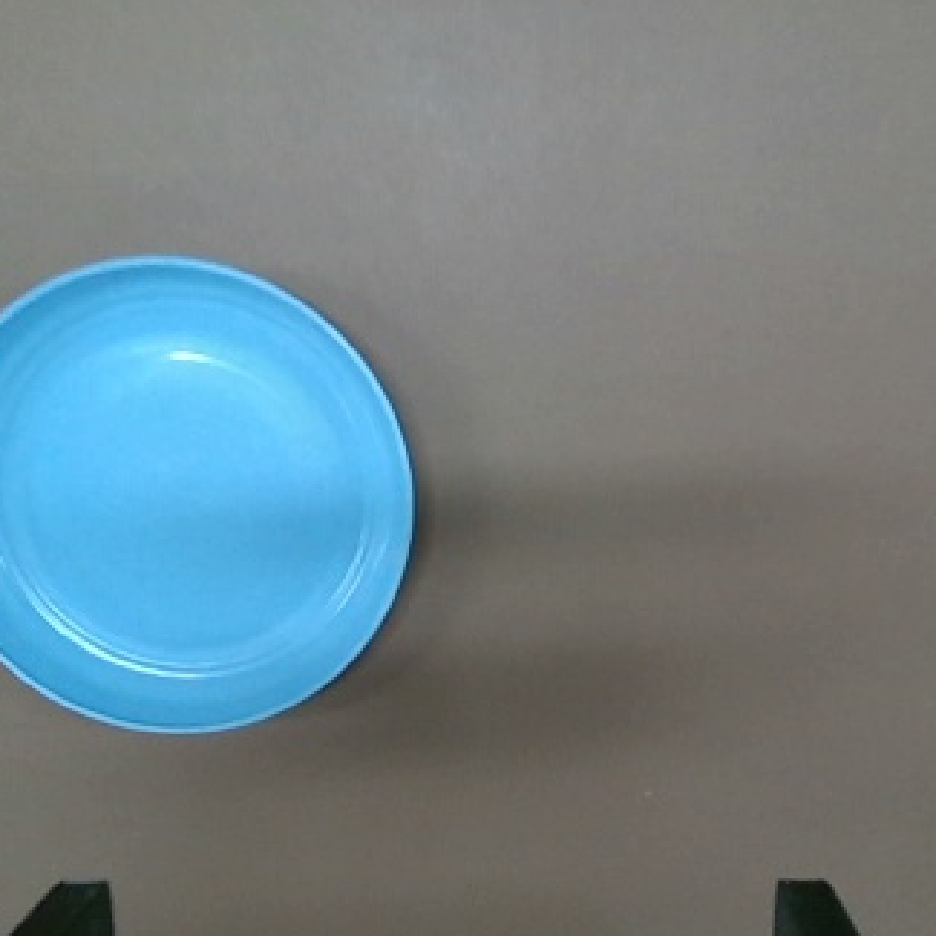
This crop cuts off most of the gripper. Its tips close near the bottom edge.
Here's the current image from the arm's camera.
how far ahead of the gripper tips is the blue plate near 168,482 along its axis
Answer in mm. 311 millimeters
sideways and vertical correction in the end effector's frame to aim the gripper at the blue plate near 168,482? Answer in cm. left by 13.8 centimeters and up by 3.5 centimeters
